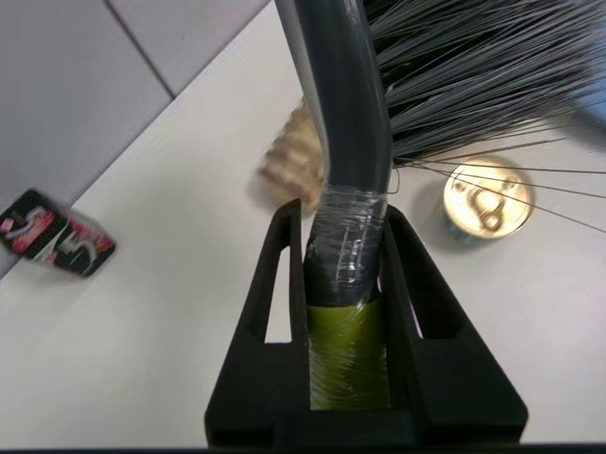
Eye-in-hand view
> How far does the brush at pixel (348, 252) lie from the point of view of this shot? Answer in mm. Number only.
99
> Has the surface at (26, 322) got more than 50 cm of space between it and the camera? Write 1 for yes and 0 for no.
0
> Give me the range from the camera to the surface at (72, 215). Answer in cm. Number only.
32.0
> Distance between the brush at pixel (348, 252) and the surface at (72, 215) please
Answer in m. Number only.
0.293
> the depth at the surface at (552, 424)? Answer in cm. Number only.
27.7
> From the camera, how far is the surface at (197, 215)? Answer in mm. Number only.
373
